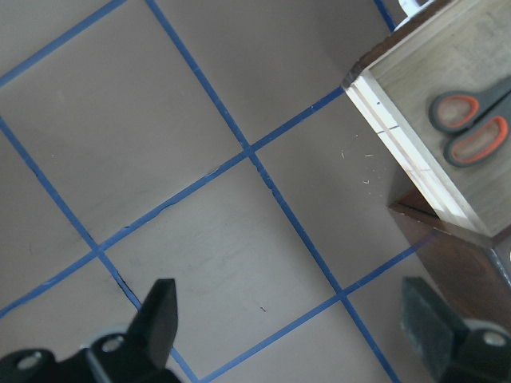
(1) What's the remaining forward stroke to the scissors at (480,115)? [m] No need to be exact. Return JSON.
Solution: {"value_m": 0.23}
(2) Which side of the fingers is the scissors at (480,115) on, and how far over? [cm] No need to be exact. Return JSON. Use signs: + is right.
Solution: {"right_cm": 20}
